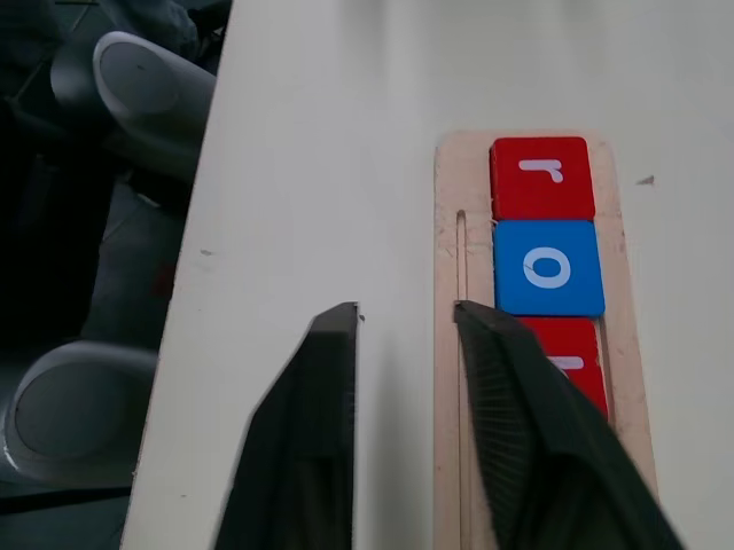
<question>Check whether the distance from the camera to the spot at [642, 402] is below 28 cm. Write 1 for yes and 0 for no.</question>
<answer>1</answer>
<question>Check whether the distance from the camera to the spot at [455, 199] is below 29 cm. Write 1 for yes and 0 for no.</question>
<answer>1</answer>
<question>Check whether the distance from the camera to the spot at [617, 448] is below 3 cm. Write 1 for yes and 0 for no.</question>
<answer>0</answer>
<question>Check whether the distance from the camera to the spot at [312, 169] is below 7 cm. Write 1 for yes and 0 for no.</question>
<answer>0</answer>
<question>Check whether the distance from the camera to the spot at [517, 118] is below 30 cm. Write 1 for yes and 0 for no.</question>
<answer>1</answer>
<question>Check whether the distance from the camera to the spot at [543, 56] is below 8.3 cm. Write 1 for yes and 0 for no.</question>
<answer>0</answer>
